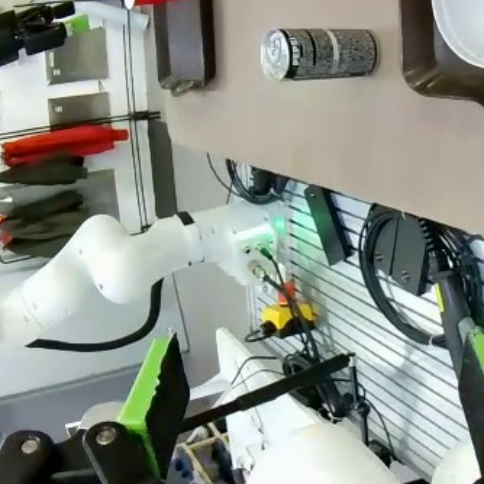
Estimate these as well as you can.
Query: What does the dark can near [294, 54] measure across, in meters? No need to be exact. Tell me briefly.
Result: The true width of the dark can near [294, 54] is 0.05m.
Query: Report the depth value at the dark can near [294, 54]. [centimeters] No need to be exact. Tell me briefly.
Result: The distance from the camera to the dark can near [294, 54] is 47cm.
